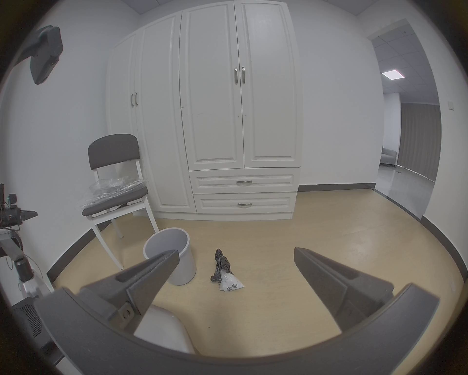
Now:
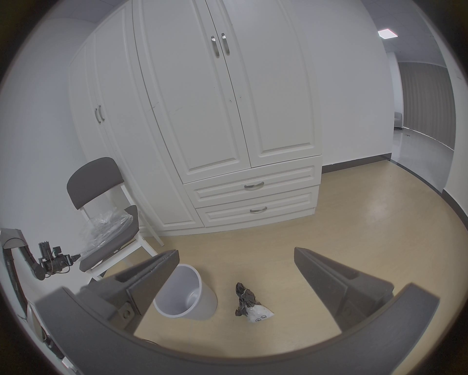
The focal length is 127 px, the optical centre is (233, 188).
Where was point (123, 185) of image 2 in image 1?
[138, 161]
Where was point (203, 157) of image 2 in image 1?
[210, 153]
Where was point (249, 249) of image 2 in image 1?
[231, 236]
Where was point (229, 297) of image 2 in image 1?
[206, 269]
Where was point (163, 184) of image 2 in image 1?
[173, 168]
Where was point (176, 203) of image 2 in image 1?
[178, 187]
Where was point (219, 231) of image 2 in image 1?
[208, 219]
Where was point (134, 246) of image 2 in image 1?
[139, 206]
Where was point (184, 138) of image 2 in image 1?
[199, 135]
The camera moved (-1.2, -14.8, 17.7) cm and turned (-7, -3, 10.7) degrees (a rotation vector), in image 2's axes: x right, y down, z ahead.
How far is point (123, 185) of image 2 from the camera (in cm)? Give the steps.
Match in image 1: (138, 161)
Lens distortion: too large to triangulate
Depth ≈ 64.2 cm
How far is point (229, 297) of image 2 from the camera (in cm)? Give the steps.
Match in image 1: (206, 269)
Lens distortion: too large to triangulate
Depth ≈ 50.5 cm
